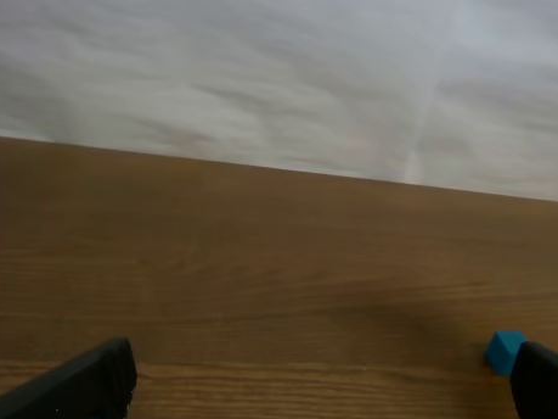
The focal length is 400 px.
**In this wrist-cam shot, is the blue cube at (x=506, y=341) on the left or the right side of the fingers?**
right

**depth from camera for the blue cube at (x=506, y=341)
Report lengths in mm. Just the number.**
344

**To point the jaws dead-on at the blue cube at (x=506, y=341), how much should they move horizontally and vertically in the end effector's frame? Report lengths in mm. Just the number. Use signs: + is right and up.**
152, -175

